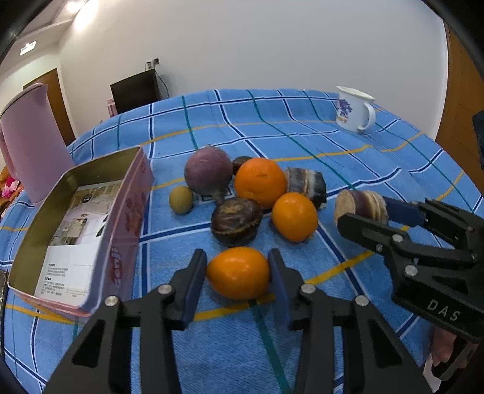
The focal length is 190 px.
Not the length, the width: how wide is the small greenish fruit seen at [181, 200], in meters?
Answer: roughly 0.025 meters
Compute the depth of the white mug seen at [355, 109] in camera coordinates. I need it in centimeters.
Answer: roughly 30.8 centimeters
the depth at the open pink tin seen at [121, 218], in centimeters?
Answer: roughly 13.2 centimeters
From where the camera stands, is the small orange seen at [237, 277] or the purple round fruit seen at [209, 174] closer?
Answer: the small orange
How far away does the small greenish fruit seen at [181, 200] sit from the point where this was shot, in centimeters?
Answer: roughly 17.0 centimeters
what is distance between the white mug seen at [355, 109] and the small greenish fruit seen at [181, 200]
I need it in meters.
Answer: roughly 0.407 meters
